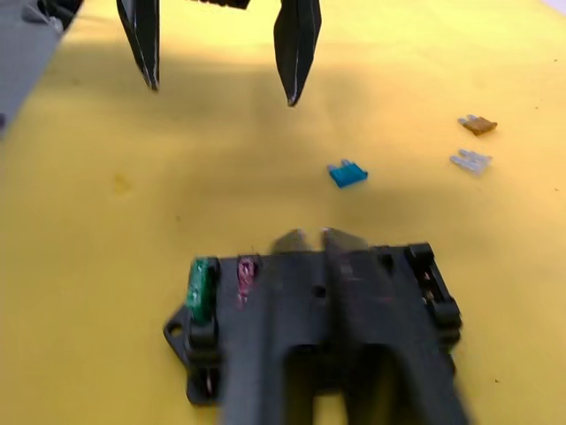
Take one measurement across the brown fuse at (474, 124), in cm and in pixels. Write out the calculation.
Real span ≈ 2.1 cm
Edge pixels: (459, 119), (491, 130)
Span in the image = sqrt((491 - 459)^2 + (130 - 119)^2) = 34 px
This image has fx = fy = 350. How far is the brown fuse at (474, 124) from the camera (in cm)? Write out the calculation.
Distance from the camera = focal length * real span / span in the image = 350 * 2.1 / 34 = 21.6 cm
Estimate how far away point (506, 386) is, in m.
0.122
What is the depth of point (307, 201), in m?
0.179
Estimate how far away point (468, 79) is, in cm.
27.4
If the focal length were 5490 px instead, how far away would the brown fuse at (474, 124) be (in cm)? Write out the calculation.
Distance from the camera = focal length * real span / span in the image = 5490 * 2.1 / 34 = 339.1 cm
